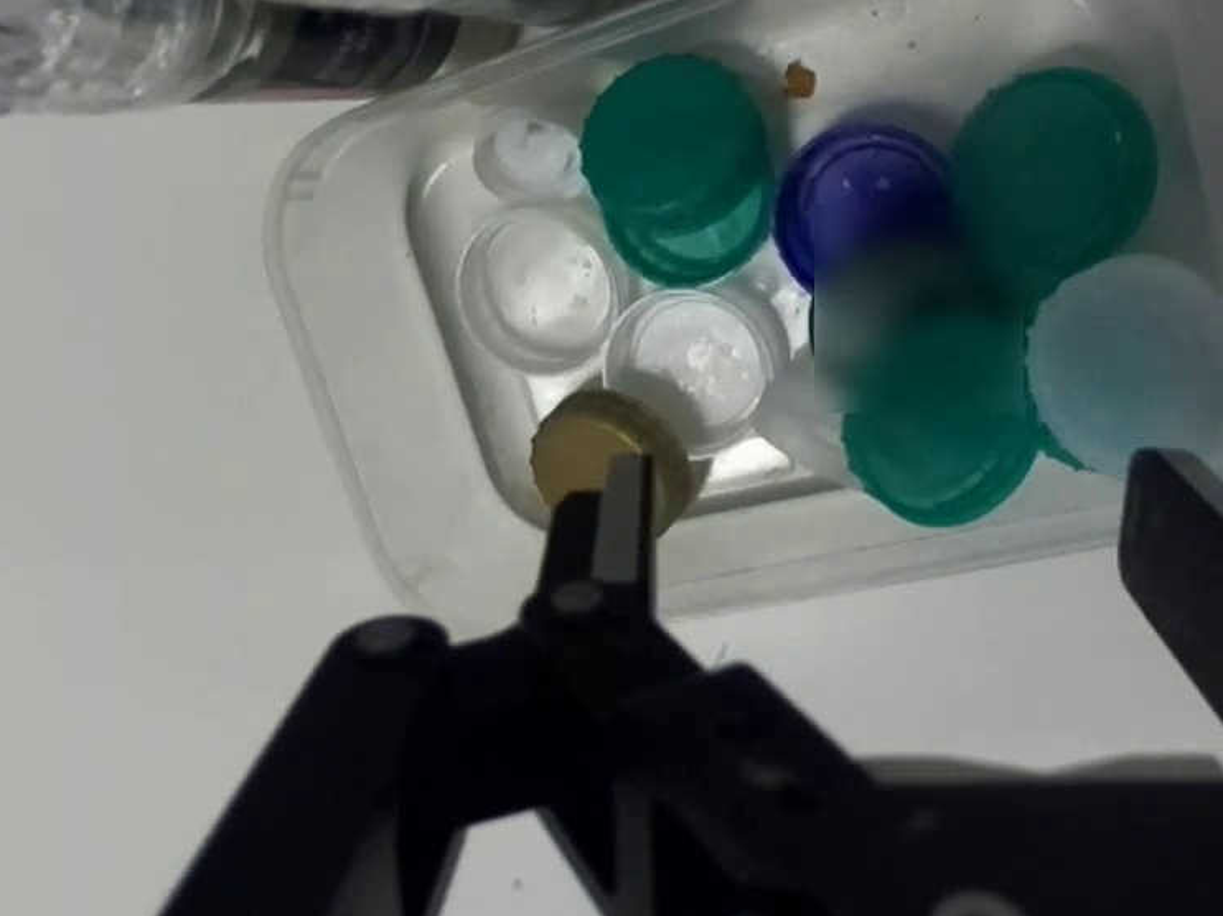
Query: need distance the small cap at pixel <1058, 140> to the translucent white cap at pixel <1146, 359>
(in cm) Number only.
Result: 5.1
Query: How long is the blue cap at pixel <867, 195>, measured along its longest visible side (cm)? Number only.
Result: 3.8
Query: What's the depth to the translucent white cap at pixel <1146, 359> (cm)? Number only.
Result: 19.3
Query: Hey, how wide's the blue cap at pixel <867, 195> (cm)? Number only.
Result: 2.6
